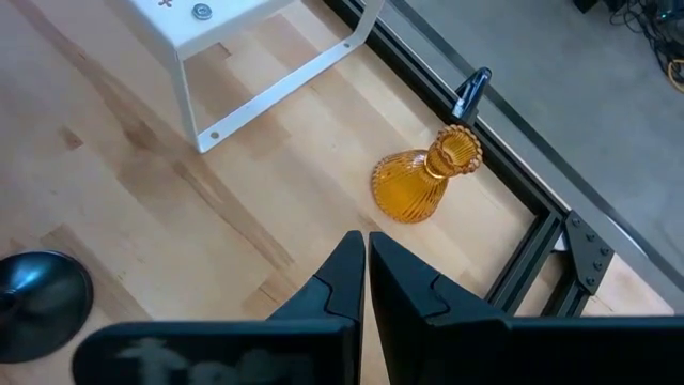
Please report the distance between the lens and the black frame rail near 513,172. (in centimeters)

35.3 cm

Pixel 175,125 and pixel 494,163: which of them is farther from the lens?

Pixel 494,163

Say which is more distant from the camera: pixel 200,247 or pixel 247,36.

Pixel 247,36

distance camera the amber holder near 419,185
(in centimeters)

29.6 cm

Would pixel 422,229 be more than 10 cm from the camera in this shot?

Yes

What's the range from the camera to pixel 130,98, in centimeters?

29.0 cm

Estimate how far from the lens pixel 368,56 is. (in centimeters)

37.7 cm

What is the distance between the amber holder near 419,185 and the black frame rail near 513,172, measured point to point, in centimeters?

12.3 cm

